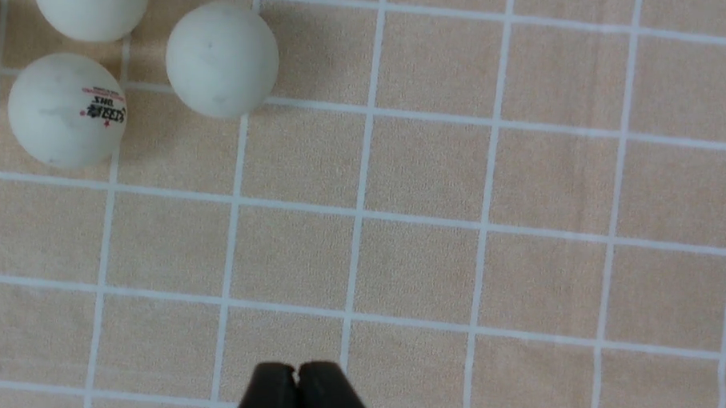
Question: width of one of the balls? Roughly is fine.
Answer: roughly 0.04 m

Question: Could you estimate how far the balls is from the camera? Roughly is fine.
Answer: roughly 0.24 m

